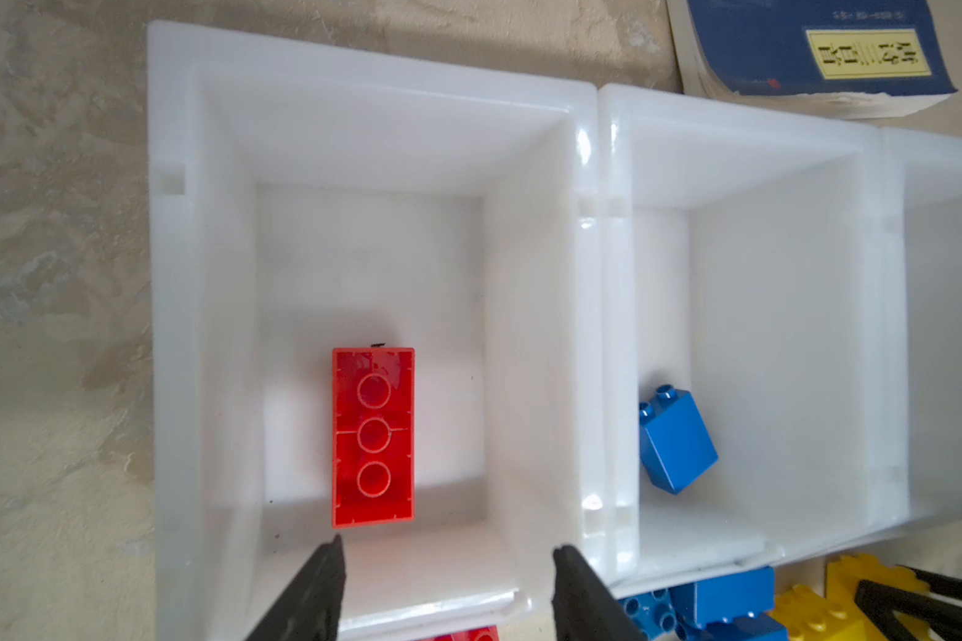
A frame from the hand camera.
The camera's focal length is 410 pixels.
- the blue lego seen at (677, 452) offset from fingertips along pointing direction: 9.7 centimeters
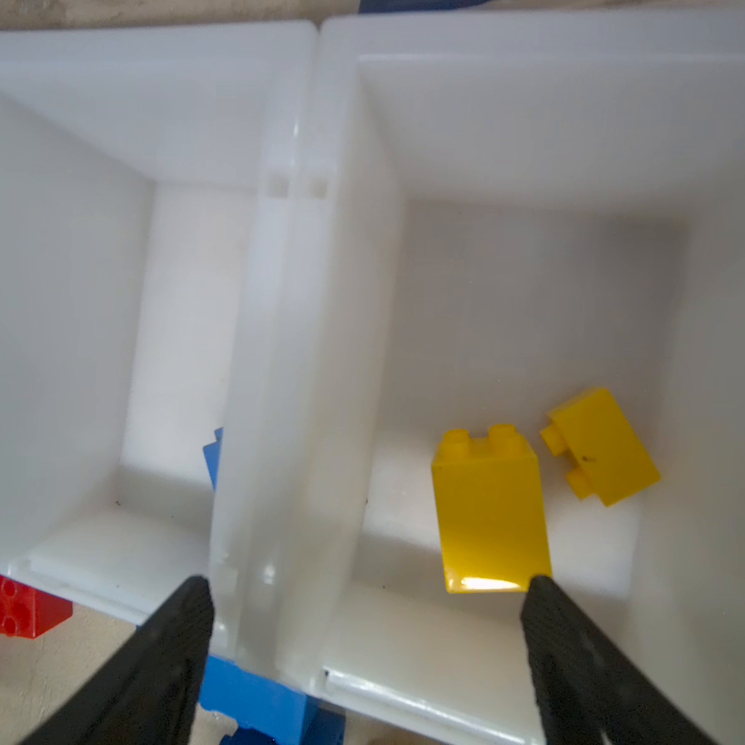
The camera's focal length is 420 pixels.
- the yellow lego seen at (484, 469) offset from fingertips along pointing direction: 4.0 centimeters
